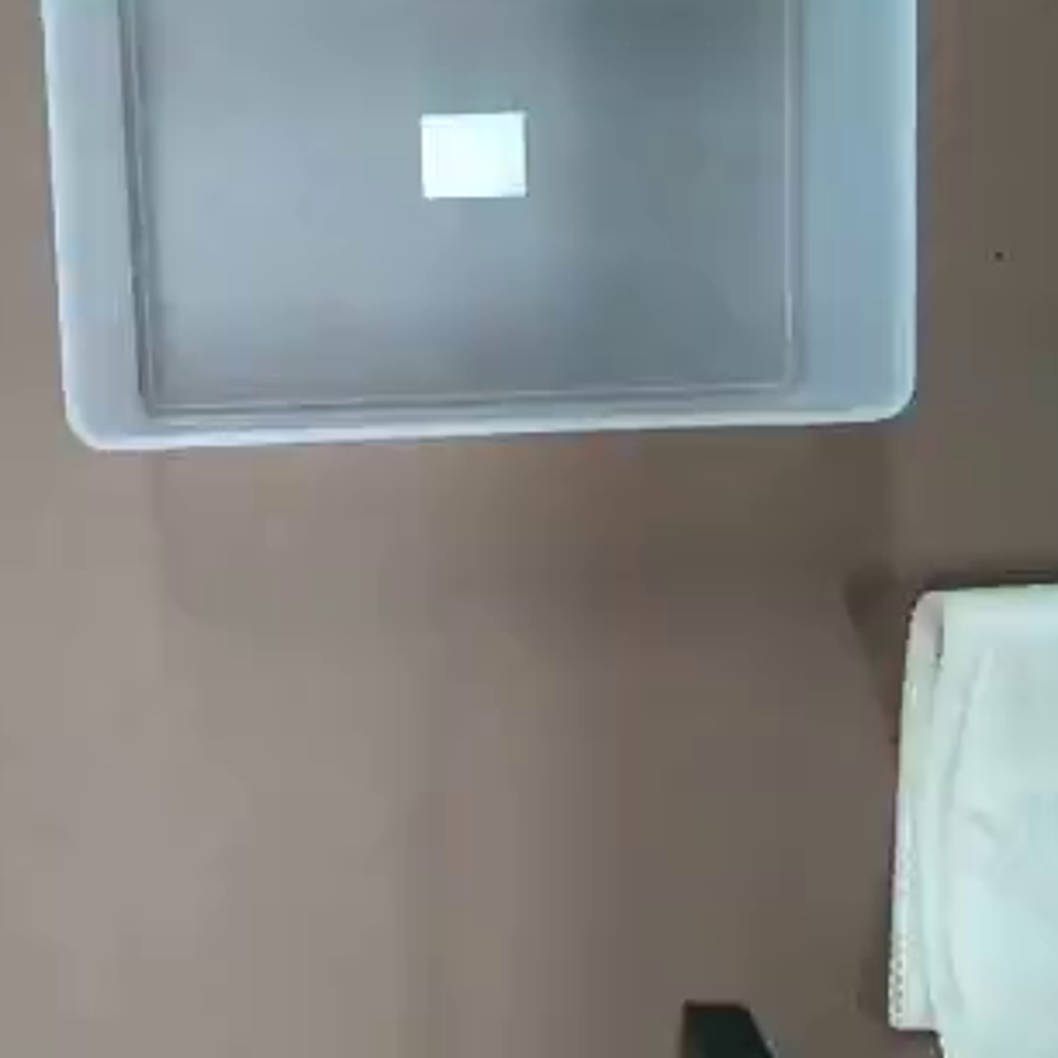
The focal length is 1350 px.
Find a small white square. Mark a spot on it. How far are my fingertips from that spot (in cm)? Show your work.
Where the fingertips would meet: pixel (298, 1025), depth ~ 15.6 cm
Small white square: pixel (475, 153), depth ~ 59.6 cm
Ahead = object depth - fingertip depth = 59.6 - 15.6 = 44.0 cm
Right of the fingertips ~ 5.6 cm
Down from the fingertips ~ -24.4 cm
Straight-line distance = sqrt(ahead**2 + right**2 + down**2) = sqrt(44.0**2 + 5.6**2 + (-24.4)**2) = 50.6 cm
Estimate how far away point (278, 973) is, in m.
0.638
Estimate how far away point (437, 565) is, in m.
0.616
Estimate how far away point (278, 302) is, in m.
0.604
